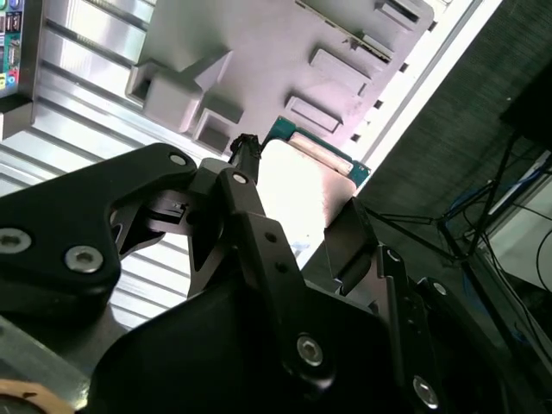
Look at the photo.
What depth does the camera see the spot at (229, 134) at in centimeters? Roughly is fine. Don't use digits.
Thirty-six centimetres.
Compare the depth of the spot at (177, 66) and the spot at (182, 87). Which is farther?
The spot at (177, 66).
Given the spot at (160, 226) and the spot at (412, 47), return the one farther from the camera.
The spot at (412, 47).
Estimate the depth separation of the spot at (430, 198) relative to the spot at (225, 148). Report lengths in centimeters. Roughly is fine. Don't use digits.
One hundred centimetres.
